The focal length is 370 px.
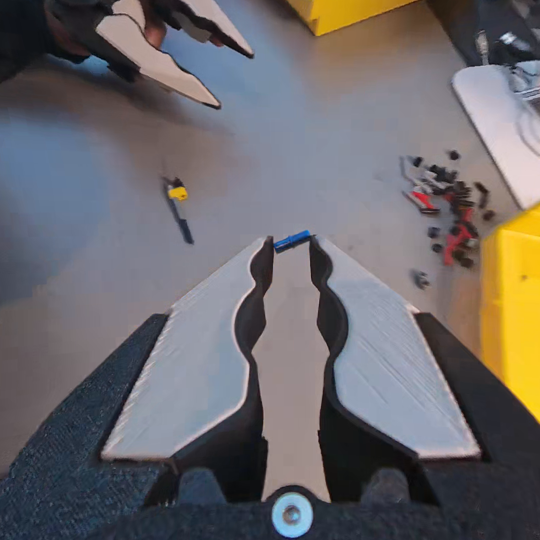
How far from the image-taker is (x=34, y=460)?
2.54 inches

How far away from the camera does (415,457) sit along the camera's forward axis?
0.199 ft

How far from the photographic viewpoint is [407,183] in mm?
356

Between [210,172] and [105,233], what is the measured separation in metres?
0.11

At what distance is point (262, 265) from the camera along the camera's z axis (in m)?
0.12

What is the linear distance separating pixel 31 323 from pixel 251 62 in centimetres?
34.1

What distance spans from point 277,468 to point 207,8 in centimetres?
35.5

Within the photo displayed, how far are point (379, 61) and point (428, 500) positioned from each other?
0.47 metres

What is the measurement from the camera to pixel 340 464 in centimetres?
25.0

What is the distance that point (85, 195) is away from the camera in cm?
34.4

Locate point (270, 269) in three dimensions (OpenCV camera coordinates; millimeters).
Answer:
(1, 0, 130)

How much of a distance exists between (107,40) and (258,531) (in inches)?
13.62

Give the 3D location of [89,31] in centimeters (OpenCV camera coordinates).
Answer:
(-13.5, -18.1, 29.4)

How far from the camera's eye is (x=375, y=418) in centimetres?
6.7

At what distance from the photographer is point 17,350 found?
287mm

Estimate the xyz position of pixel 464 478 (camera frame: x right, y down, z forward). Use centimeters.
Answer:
(3.2, 3.4, 5.7)

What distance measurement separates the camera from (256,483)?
250 mm

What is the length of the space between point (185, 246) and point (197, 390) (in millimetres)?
260
